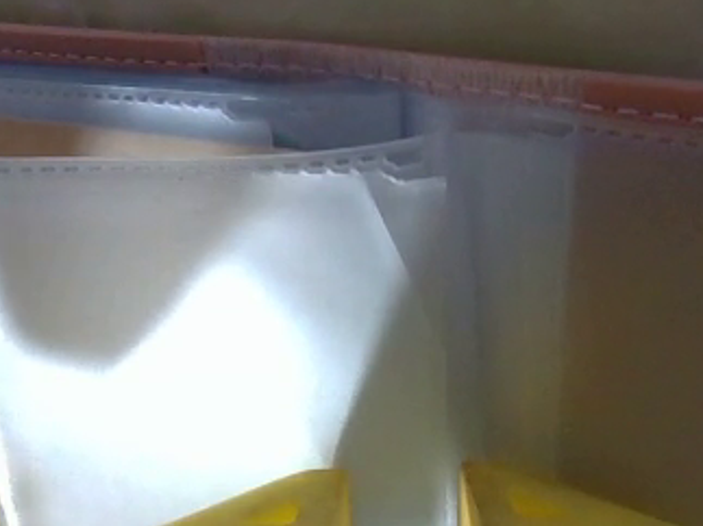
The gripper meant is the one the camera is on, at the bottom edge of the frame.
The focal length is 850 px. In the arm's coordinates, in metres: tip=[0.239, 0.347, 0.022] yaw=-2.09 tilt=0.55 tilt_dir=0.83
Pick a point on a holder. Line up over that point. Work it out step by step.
Holder: pixel (558, 98)
Going straight down, the gripper lands at: (417, 492)
Offset right in the picture ≈ 0.013 m
Offset up in the picture ≈ 0.046 m
Picture right, in the arm's axes = (cos(yaw), sin(yaw)) = (cos(-2.09), sin(-2.09)) = (-0.496, -0.868)
Picture up, in the arm's axes = (-sin(yaw), cos(yaw)) = (0.868, -0.496)
Move = offset right * picture right + offset up * picture up = 0.013 * (-0.496, -0.868) + 0.046 * (0.868, -0.496) = (0.033, -0.034) m
Target = tip + move = (0.239, 0.347) + (0.033, -0.034) = (0.272, 0.313) m
Length of the move = sqrt(0.033^2 + (-0.034)^2) = 0.047 m
Lined up already (within 0.02 m)? 0.047 >= 0.02, so no
